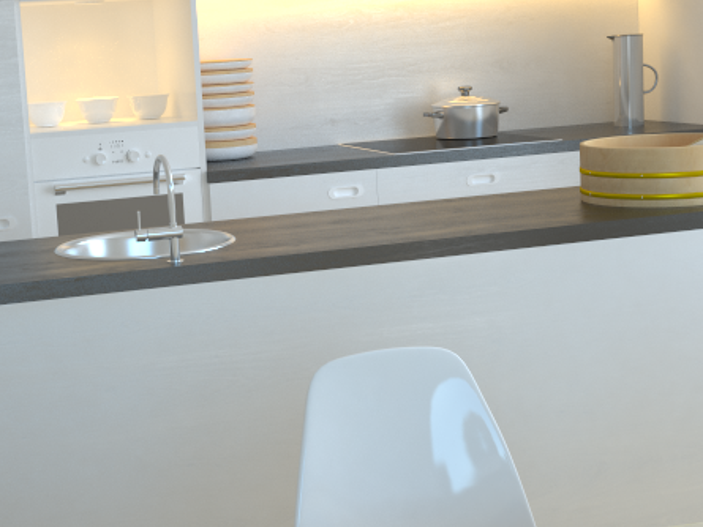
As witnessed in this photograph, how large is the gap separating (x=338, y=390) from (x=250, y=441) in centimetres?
76

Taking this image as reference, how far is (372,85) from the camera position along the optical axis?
543 centimetres

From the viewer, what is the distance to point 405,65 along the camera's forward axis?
5.46m

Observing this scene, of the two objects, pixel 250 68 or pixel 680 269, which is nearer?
pixel 680 269

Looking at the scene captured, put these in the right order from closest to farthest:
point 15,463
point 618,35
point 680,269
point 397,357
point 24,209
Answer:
point 397,357 → point 15,463 → point 680,269 → point 24,209 → point 618,35

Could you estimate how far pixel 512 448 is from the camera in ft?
10.2

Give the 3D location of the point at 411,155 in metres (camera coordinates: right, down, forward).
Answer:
(0.21, -0.38, 4.89)

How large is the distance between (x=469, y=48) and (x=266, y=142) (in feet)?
2.99

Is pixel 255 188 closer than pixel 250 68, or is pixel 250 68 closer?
pixel 255 188

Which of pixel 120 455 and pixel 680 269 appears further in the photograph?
pixel 680 269

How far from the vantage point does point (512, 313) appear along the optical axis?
307cm

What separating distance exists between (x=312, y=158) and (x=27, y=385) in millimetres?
2337

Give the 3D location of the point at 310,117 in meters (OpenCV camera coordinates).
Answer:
(-0.16, -0.56, 5.36)

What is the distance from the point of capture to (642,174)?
3294 millimetres

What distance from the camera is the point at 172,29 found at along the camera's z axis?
4814mm

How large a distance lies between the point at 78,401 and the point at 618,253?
1.23m

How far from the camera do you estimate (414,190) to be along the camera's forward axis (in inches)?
193

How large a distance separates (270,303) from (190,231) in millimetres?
476

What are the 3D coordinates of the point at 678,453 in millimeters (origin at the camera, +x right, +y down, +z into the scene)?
(739, 432, 3271)

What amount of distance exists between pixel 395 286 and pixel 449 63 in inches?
107

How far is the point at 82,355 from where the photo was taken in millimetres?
2742

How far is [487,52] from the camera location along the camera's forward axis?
5585mm

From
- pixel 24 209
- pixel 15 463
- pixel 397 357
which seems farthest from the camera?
pixel 24 209
